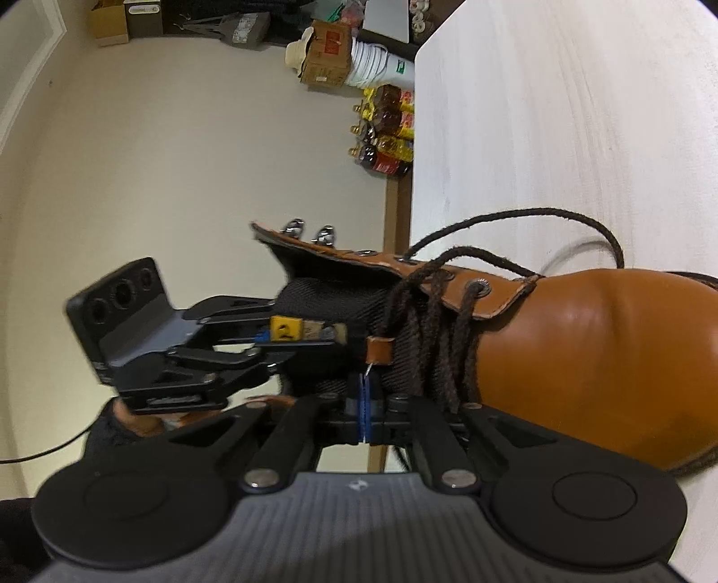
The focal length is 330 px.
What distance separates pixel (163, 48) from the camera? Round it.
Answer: 1.5 metres
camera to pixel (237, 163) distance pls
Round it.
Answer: 1.7 metres
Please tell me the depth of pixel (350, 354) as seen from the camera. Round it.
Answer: 0.2 metres
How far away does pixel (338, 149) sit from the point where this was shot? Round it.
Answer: 1.9 metres
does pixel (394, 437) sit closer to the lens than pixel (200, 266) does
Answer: yes
